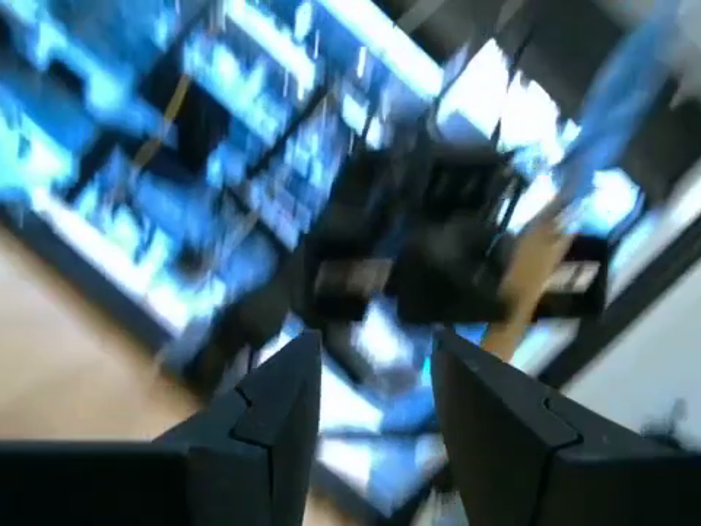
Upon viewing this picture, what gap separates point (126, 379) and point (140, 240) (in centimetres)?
257.8

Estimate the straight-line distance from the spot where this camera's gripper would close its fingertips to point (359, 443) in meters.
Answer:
0.610

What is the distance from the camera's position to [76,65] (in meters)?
2.737

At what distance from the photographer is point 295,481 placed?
73 millimetres

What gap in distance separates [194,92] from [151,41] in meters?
0.400

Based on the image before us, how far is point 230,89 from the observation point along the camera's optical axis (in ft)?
9.620

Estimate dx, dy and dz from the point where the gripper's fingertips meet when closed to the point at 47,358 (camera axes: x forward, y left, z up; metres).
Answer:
(0.399, 0.344, -0.087)

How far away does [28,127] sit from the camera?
2799mm

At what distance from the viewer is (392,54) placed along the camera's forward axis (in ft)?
9.881

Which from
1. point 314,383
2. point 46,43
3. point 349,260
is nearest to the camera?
point 314,383

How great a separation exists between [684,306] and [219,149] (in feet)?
9.743

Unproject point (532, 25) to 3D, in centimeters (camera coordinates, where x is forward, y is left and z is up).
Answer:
(303.9, -114.8, 150.3)

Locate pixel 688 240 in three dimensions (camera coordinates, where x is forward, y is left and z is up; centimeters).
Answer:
(61.8, -43.2, 2.9)

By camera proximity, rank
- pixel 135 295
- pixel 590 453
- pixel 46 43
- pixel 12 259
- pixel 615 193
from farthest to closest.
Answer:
pixel 615 193, pixel 46 43, pixel 135 295, pixel 12 259, pixel 590 453

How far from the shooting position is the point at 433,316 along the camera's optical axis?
26.9cm

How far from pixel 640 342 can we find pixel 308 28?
284.8cm

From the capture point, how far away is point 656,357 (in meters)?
2.968

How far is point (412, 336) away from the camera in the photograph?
27.5 centimetres

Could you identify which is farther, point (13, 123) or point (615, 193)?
point (615, 193)

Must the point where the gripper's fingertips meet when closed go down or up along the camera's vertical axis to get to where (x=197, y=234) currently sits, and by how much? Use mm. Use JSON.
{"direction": "up", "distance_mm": 196}

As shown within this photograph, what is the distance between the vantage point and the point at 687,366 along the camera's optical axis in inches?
114.60

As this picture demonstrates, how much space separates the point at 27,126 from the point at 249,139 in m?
1.360

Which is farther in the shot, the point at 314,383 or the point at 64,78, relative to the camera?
the point at 64,78

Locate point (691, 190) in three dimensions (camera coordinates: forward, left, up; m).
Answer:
(3.175, -2.235, 0.474)

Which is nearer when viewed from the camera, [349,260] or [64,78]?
[349,260]

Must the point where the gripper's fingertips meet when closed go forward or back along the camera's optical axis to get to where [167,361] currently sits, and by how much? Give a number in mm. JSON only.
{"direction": "forward", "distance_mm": 536}

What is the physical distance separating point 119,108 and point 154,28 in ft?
1.748
